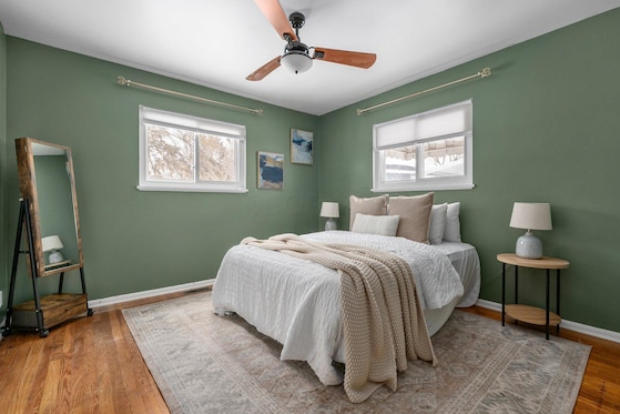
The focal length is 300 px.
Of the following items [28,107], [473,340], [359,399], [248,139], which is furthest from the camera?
[248,139]

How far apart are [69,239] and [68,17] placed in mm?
1953

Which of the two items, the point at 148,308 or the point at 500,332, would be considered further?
the point at 148,308

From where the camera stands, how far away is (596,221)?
242 centimetres

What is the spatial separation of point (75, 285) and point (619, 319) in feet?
16.0

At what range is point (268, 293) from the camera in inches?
89.6

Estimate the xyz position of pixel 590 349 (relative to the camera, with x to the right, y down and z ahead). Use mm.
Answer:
(2081, 1053, 2200)

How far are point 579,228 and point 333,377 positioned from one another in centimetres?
242

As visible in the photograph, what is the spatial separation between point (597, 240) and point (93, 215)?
4697mm

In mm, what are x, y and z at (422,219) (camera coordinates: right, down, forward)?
(1184, 129, 3148)

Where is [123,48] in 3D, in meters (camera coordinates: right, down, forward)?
(-1.87, -1.59, 3.02)

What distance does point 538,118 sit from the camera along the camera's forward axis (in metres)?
2.73

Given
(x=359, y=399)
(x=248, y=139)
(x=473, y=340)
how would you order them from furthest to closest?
1. (x=248, y=139)
2. (x=473, y=340)
3. (x=359, y=399)

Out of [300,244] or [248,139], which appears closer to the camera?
[300,244]

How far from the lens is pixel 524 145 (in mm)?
2828

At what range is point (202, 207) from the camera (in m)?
3.92

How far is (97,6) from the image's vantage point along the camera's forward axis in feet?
7.82

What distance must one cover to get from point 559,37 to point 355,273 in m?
2.83

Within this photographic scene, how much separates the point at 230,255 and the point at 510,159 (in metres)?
2.87

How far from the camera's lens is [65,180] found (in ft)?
9.52

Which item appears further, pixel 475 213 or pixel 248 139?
pixel 248 139

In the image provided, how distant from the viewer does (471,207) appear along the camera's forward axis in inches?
127

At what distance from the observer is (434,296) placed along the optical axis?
2207mm
